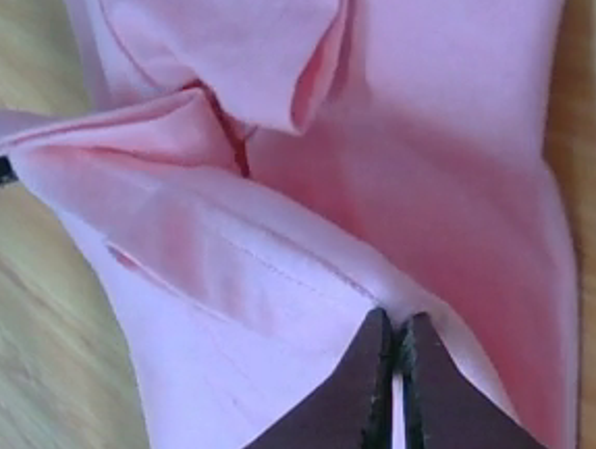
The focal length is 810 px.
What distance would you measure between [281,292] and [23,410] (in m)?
0.473

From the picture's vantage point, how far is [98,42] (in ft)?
0.967

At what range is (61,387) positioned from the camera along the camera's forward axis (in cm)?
52.0

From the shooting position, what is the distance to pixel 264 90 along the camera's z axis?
0.705 ft

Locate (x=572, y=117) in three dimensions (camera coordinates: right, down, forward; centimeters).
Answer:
(6.1, -2.4, 17.2)

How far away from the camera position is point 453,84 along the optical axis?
179 millimetres

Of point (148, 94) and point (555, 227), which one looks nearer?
point (555, 227)

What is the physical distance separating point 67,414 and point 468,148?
1.361ft

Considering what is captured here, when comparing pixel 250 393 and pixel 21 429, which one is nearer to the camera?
pixel 250 393

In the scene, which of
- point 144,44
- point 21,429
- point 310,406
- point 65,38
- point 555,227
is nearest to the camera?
point 310,406

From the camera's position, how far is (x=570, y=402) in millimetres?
195

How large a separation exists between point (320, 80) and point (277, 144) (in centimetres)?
3.2

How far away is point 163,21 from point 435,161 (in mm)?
103

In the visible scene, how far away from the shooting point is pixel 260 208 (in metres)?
0.199

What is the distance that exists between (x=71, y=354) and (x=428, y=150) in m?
0.341

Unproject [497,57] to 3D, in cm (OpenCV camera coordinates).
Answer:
(4.3, -3.6, 16.8)

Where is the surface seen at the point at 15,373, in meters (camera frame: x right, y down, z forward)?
(-0.193, 0.103, 0.587)

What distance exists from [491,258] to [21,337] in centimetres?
42.0

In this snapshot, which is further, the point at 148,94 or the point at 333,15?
the point at 148,94

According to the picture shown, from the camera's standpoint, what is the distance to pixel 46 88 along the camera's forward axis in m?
0.375

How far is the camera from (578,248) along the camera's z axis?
0.600ft

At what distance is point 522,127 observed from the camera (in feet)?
0.559

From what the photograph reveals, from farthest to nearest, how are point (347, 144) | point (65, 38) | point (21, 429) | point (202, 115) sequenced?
point (21, 429), point (65, 38), point (202, 115), point (347, 144)
